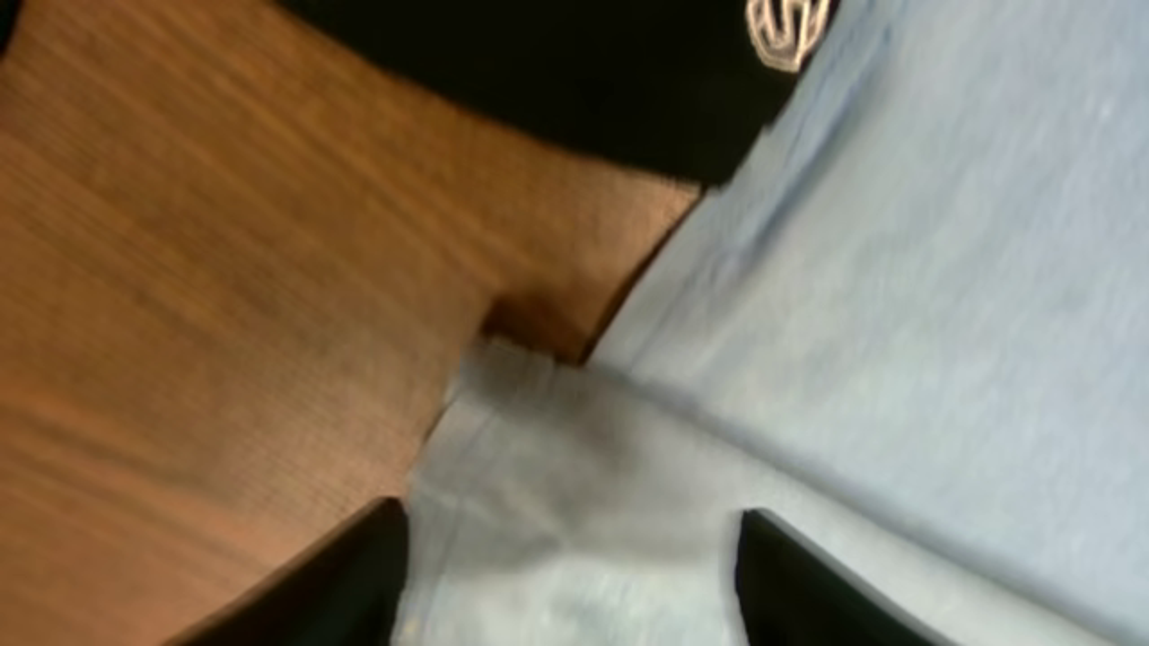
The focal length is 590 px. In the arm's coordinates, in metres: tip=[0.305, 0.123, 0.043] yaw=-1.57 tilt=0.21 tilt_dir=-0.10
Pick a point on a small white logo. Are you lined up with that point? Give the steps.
Small white logo: at (783, 38)
Where the gripper would land: (568, 410)
Gap right in the image ~ 0.043 m
Gap up in the image ~ 0.084 m
Image right, in the arm's axes = (cos(yaw), sin(yaw)) = (cos(-1.57), sin(-1.57)) = (0.001, -1.000)
Image up, in the arm's axes = (-sin(yaw), cos(yaw)) = (1.000, 0.001)
Move = gap right * image right + gap up * image up = 0.043 * (0.001, -1.000) + 0.084 * (1.000, 0.001) = (0.084, -0.043) m
Goal = tip + move = (0.305, 0.123) + (0.084, -0.043) = (0.389, 0.080) m
Distance to move = sqrt(0.084**2 + (-0.043)**2) = 0.094 m
Lined up (within 0.02 m)? 0.094 >= 0.02, so no
